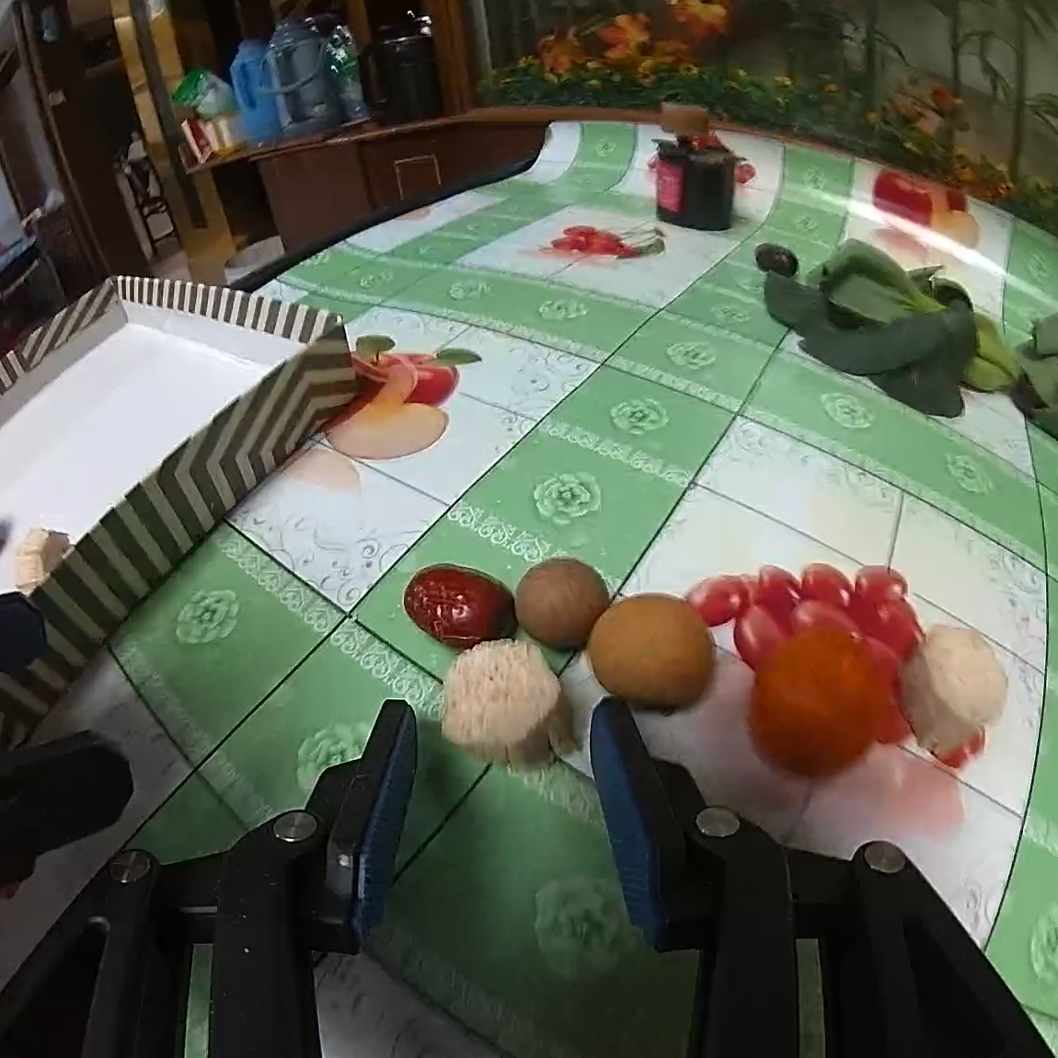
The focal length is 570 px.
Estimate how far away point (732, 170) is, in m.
0.29
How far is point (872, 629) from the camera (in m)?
0.13
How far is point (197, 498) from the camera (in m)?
0.17
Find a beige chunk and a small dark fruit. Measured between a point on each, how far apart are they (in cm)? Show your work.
Beige chunk: at (507, 708), depth ≈ 11.6 cm
Small dark fruit: at (773, 259), depth ≈ 26.4 cm
Difference in the image plane ≈ 26.5 cm
Depth difference = 26.4 - 11.6 = 14.8 cm
Distance = √(difference in the image plane² + depth difference²) = √(26.5² + 14.8²) = 30.4 cm
